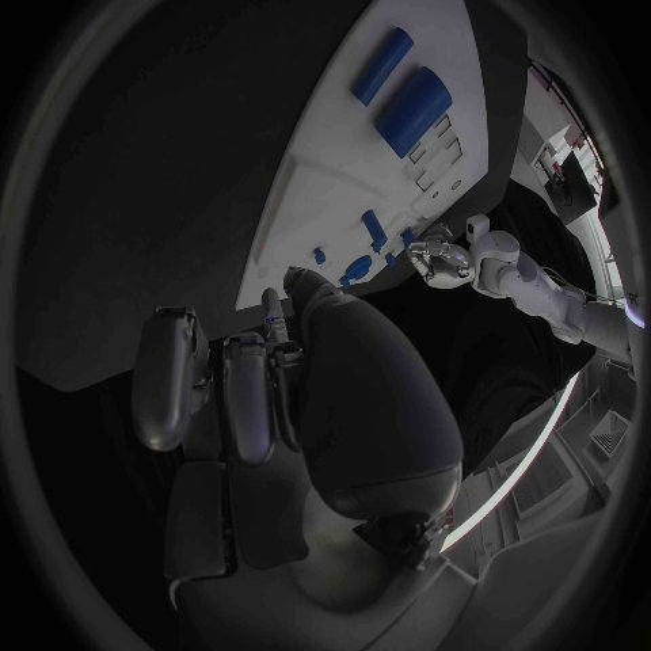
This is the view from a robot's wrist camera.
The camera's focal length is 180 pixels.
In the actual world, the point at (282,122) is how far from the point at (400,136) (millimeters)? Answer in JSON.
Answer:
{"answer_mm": 88}
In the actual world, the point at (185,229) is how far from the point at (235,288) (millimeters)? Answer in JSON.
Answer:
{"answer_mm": 112}
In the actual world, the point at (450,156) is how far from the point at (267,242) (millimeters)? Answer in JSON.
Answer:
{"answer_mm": 230}
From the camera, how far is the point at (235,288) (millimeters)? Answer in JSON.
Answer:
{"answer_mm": 232}
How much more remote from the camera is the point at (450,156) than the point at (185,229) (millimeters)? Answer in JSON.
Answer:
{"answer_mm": 28}
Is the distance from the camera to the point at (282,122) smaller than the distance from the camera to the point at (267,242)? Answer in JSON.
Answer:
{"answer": true}
